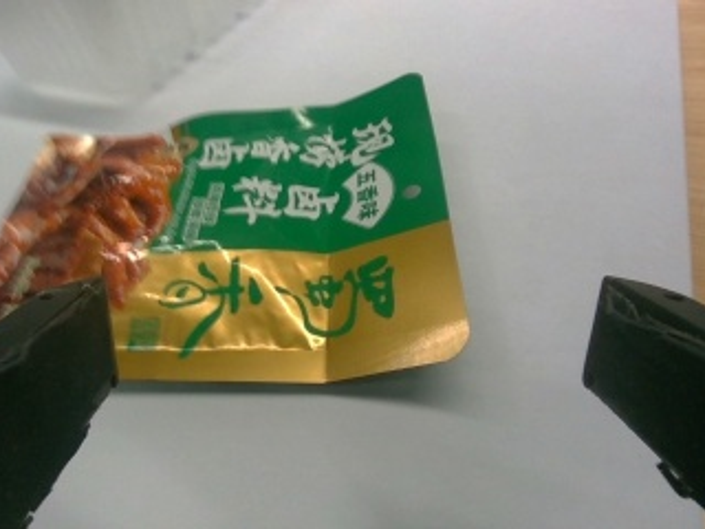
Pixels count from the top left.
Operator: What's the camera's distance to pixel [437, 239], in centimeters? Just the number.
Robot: 19.3
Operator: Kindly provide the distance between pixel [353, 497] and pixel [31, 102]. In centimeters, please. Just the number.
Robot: 36.6
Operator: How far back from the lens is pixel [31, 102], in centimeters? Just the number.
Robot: 34.2
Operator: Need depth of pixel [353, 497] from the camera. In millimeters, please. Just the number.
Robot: 158
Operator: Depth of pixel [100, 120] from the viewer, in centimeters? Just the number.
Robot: 31.8
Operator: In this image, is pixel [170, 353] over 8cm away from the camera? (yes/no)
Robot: Yes
